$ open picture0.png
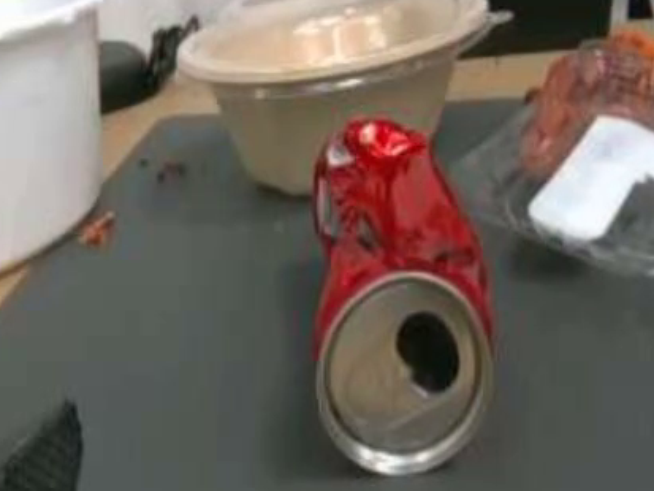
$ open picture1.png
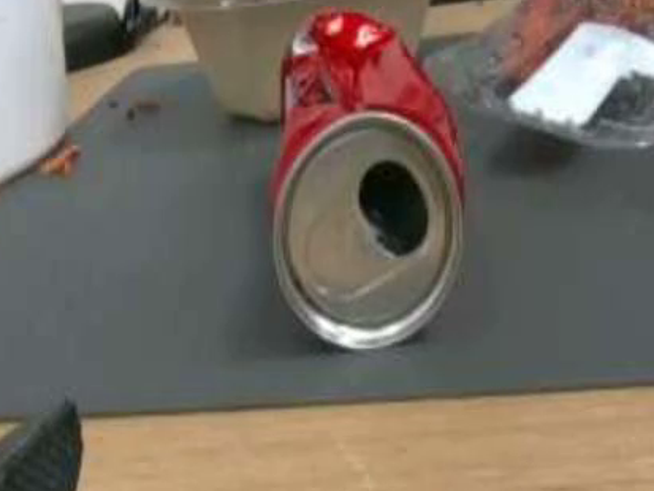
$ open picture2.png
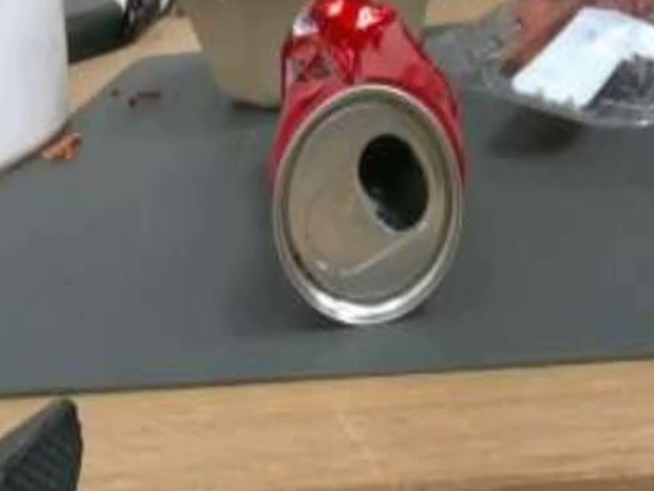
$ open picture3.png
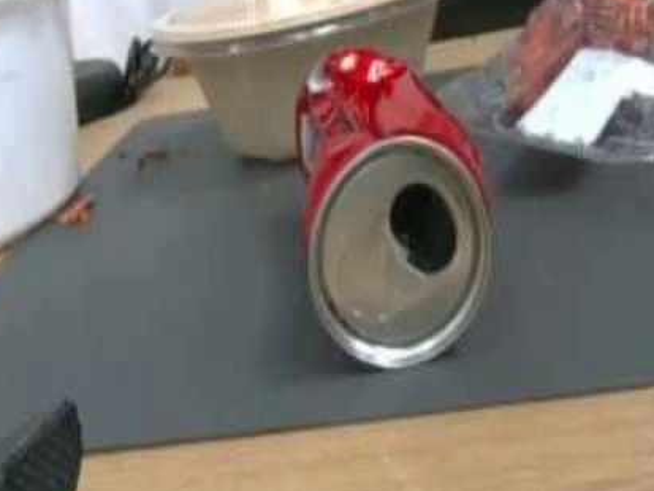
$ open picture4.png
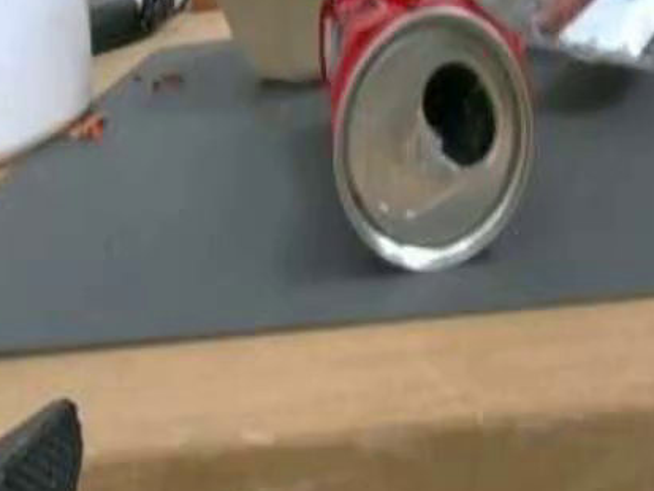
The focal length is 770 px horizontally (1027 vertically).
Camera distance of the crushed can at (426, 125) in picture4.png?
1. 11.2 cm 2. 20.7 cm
2

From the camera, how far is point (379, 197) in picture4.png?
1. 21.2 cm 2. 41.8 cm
1

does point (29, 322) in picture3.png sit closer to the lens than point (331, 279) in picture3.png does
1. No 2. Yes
1

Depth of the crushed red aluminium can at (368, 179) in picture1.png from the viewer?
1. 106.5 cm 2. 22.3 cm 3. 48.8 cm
2

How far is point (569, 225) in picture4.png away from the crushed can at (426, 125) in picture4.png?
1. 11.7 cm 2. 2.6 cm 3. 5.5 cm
3

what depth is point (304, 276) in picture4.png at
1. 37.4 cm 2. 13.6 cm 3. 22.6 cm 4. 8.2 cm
3

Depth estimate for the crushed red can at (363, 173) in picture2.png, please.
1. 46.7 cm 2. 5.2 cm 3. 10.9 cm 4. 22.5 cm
4

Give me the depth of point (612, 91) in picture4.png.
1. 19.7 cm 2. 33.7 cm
2

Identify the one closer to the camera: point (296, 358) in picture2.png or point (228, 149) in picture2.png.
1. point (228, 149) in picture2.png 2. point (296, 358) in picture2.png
2

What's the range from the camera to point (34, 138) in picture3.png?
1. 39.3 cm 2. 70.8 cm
1

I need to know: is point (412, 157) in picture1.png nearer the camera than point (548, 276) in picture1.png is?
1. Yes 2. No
1

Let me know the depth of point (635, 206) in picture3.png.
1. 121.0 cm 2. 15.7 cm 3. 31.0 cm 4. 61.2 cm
3

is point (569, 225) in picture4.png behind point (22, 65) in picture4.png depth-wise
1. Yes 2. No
2

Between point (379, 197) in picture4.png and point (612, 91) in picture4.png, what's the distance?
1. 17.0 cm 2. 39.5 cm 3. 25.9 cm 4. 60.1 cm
1

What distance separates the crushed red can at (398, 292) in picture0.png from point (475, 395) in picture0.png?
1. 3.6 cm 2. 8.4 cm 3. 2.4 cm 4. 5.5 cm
1

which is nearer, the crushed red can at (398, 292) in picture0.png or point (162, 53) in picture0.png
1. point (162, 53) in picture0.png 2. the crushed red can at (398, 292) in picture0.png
2

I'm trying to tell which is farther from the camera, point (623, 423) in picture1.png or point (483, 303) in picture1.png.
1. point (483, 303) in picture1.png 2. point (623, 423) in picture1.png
1

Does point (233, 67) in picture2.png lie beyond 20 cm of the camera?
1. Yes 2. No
1

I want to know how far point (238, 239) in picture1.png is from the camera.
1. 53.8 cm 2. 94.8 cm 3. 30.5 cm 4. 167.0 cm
3

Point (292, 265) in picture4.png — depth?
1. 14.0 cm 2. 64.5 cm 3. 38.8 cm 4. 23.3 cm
4

